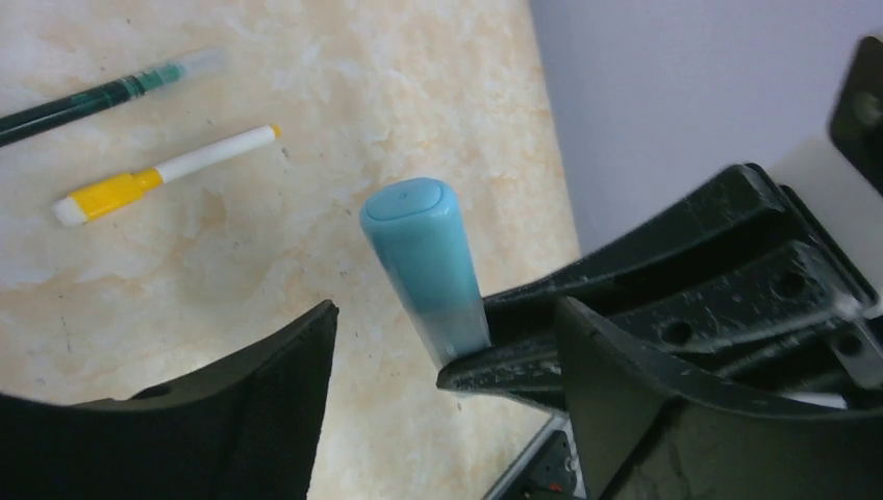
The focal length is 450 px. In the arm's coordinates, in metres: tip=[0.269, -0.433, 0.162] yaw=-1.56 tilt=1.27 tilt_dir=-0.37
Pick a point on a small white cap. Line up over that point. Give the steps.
Small white cap: at (69, 213)
Spot straight below the gripper: (448, 308)
Error right in the picture ≈ -0.081 m
Error up in the picture ≈ 0.040 m
Picture right, in the arm's axes = (cos(yaw), sin(yaw)) = (cos(-1.56), sin(-1.56)) = (0.011, -1.000)
Picture up, in the arm's axes = (-sin(yaw), cos(yaw)) = (1.000, 0.011)
Move = error right * picture right + error up * picture up = -0.081 * (0.011, -1.000) + 0.040 * (1.000, 0.011) = (0.039, 0.081) m
Target = tip + move = (0.269, -0.433) + (0.039, 0.081) = (0.308, -0.352) m
Length of the move = sqrt(0.039^2 + 0.081^2) = 0.090 m
Lined up before moving (within 0.02 m)? 0.090 >= 0.02, so no
